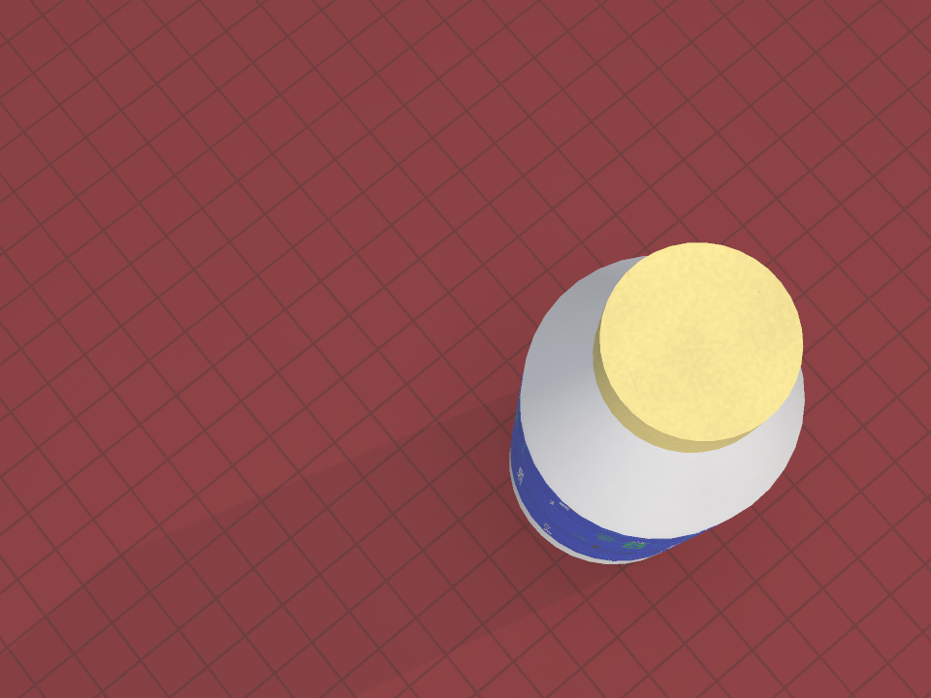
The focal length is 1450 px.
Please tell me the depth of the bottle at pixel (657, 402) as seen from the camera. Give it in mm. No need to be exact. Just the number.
213

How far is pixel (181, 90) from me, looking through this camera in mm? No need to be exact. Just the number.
376

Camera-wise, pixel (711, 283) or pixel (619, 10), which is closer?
pixel (711, 283)

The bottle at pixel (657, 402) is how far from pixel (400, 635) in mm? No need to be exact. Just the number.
155

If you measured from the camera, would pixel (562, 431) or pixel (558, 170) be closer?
pixel (562, 431)

